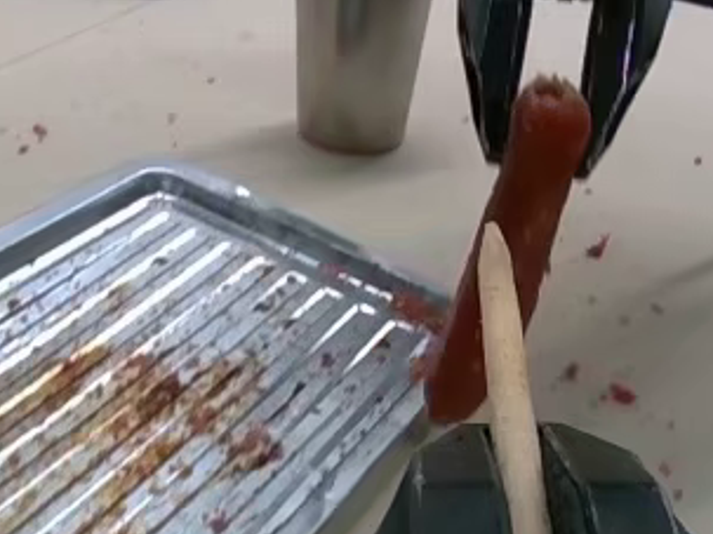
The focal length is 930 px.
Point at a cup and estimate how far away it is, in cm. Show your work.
Location: (361, 29)
Opposite edges: (297, 30), (424, 30)
Apparent span = 424 − 297 = 127 px
Real span ≈ 5.2 cm
Distance from the camera = focal length × real span ÷ apparent span = 930 × 5.2 ÷ 127 = 38.1 cm
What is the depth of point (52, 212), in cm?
30.0
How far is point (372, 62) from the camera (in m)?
0.38
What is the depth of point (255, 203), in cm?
32.4
